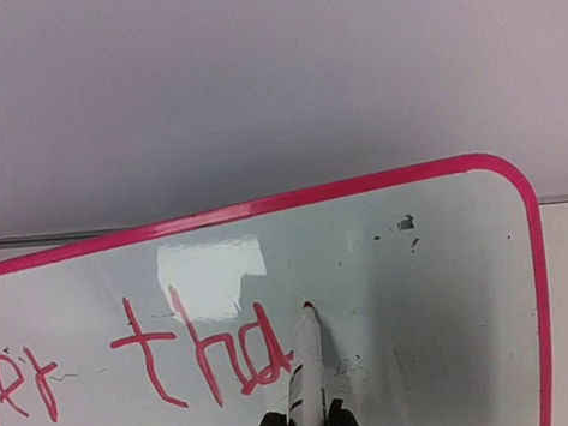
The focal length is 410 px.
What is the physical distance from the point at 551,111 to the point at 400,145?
18.9cm

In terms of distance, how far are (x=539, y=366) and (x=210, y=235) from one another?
13.9cm

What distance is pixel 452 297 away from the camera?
138mm

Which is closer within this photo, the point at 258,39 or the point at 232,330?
the point at 232,330

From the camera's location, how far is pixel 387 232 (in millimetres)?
139

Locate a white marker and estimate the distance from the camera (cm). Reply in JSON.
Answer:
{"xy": [308, 383], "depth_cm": 10.0}

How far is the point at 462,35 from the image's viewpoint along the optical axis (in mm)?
367

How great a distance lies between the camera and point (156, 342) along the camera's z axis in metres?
0.149

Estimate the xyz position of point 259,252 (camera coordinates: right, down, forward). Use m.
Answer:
(-0.008, 0.014, 0.143)

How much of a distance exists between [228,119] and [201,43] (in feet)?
0.329

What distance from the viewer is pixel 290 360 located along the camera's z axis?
145 millimetres

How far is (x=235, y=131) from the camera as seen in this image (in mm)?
499

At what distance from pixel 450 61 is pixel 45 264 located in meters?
0.405

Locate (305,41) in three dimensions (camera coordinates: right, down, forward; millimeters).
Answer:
(21, -178, 405)

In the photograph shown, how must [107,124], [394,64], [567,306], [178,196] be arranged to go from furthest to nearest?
[178,196] → [107,124] → [394,64] → [567,306]

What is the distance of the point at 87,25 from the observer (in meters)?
0.420

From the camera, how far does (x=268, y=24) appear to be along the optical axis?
1.305ft

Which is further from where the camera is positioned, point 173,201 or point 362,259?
point 173,201
